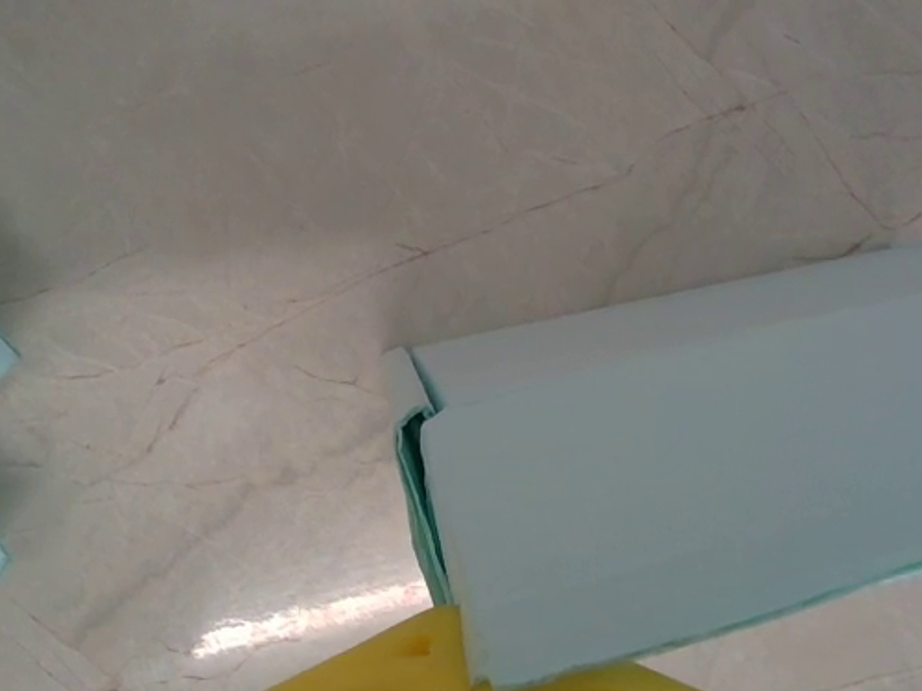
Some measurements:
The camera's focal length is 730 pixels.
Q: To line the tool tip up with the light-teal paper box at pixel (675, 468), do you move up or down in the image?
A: up
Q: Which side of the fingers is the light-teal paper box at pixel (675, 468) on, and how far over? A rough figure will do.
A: 24 mm right
